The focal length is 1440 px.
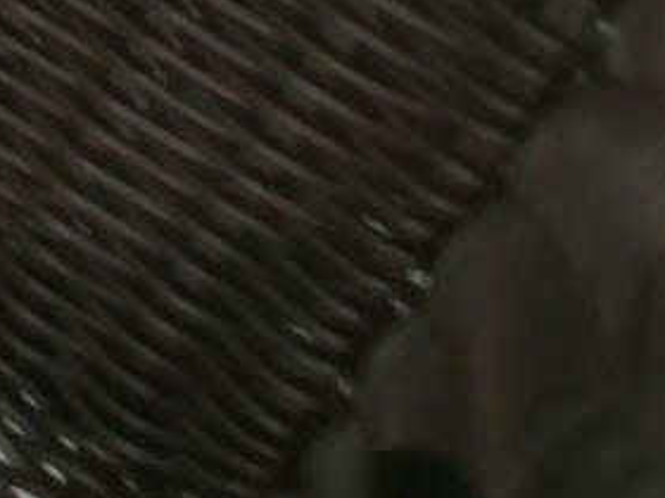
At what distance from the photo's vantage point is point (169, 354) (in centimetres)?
24.9

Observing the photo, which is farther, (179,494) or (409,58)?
(179,494)

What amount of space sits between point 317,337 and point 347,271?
1.3 centimetres

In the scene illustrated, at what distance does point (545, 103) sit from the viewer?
0.224m

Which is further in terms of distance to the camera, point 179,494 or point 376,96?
point 179,494

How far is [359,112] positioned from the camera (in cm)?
23.3

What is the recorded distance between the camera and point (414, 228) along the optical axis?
0.234 m

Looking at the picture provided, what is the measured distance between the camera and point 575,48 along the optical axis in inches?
8.74

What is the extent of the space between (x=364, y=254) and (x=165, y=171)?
3.7 centimetres

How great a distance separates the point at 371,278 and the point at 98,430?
0.058 metres

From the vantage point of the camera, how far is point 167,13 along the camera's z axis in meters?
0.238

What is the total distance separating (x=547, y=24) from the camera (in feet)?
0.729

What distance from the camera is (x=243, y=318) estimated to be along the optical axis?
0.245 meters

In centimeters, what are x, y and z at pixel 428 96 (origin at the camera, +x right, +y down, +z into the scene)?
(1.5, -2.4, 23.0)

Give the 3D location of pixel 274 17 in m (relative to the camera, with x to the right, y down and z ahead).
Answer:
(-0.009, -0.038, 0.234)

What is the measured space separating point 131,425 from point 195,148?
0.052 metres

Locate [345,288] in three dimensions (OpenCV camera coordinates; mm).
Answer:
(2, 6, 239)

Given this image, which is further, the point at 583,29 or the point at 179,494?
the point at 179,494

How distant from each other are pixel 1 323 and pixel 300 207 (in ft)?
0.198

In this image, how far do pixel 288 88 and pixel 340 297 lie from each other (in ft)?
0.116

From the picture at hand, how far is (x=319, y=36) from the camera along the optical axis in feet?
0.764
